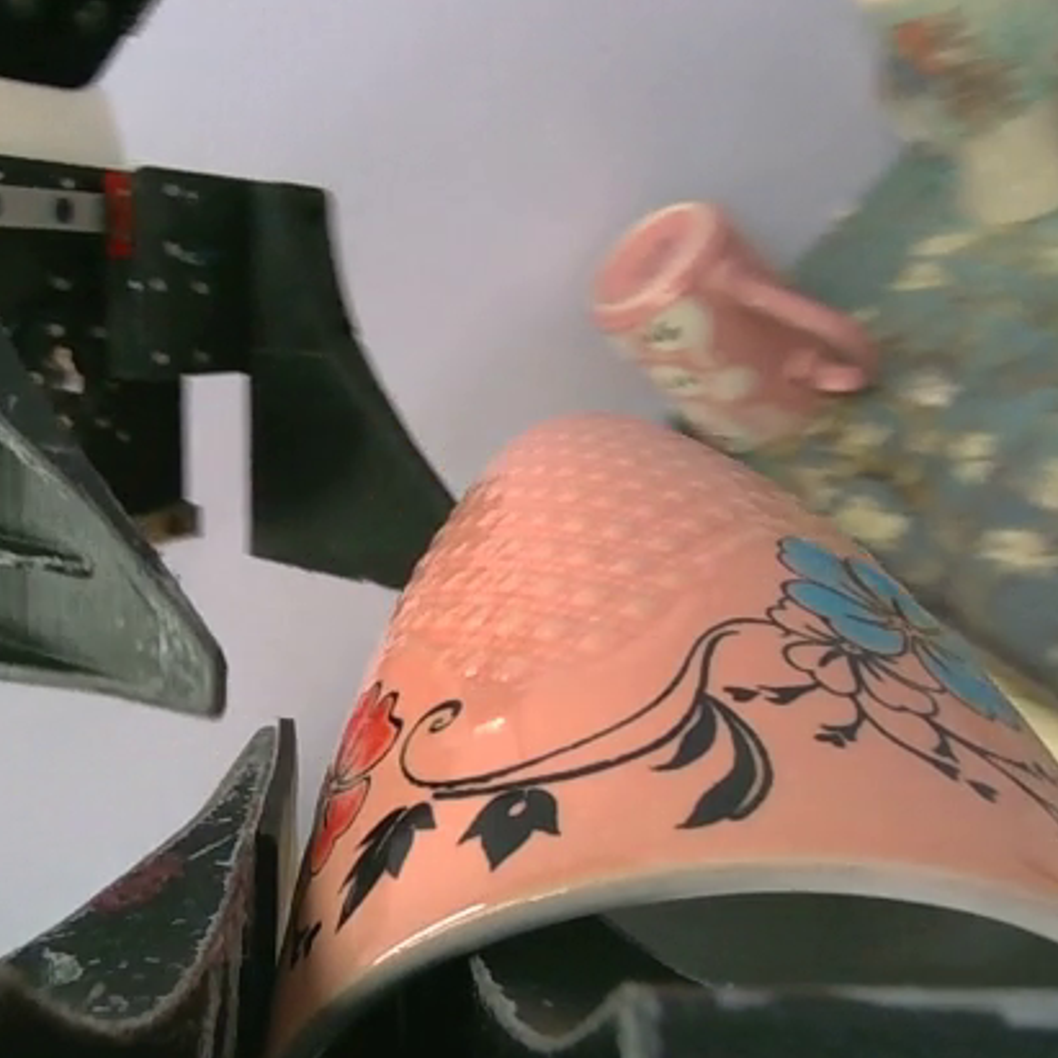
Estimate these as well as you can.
If this picture were projected onto a screen, which side would the mug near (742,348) be on for the audience in front: left or right?
right
Which image half, right or left, should the arm drop a lid in so it shares a side with the mug?
right
